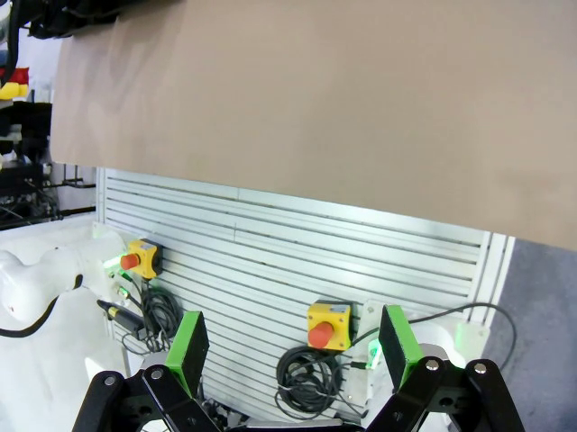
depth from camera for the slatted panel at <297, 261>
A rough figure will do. 63cm.
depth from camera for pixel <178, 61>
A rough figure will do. 52cm.
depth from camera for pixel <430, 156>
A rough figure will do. 38cm.
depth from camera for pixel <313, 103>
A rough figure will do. 43cm.
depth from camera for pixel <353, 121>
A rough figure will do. 41cm.
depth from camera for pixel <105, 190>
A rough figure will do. 87cm.
